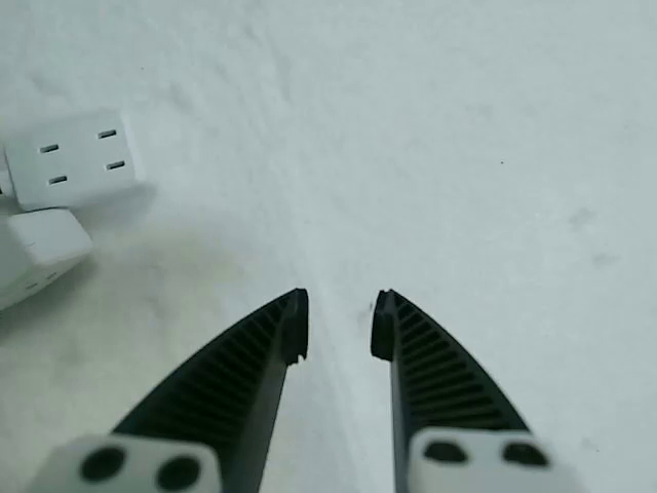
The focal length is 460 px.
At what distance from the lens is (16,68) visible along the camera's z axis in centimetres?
18.6

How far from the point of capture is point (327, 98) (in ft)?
0.655

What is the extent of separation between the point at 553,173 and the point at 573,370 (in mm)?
93

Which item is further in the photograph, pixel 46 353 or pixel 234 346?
pixel 46 353

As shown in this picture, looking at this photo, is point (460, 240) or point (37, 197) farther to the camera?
point (460, 240)

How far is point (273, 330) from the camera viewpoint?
118 millimetres

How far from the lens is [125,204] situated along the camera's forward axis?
19.3cm

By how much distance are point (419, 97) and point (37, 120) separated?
0.521ft

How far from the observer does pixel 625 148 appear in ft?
0.709

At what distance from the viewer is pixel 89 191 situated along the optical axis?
0.174 metres

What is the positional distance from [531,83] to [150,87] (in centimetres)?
16.6

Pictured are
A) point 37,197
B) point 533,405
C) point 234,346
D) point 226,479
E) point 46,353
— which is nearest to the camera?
point 226,479

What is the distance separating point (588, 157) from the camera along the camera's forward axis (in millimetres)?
214

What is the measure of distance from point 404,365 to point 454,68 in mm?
152

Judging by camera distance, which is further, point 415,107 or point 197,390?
point 415,107

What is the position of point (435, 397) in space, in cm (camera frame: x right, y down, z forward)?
(1.9, 3.0, 9.2)

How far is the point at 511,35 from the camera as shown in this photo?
8.16 inches

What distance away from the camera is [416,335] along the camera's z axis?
115 mm

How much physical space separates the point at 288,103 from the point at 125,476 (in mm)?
161

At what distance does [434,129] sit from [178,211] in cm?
11.7

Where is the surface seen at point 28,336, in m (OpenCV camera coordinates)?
(-0.128, 0.037, 0.192)

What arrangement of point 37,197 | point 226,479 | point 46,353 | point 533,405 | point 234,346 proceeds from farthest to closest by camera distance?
point 533,405, point 46,353, point 37,197, point 234,346, point 226,479

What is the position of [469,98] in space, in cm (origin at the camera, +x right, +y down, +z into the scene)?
(5.8, -6.6, 20.7)
